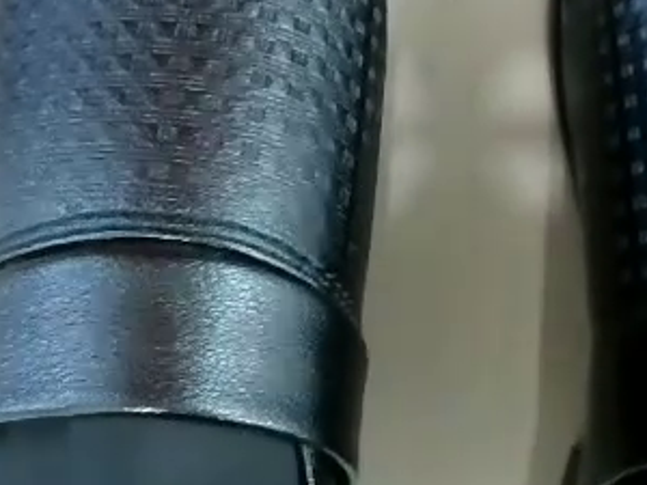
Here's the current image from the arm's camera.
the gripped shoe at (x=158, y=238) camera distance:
4.2 inches
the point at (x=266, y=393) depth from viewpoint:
4.0 inches
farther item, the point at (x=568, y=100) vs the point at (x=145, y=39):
The point at (x=568, y=100)
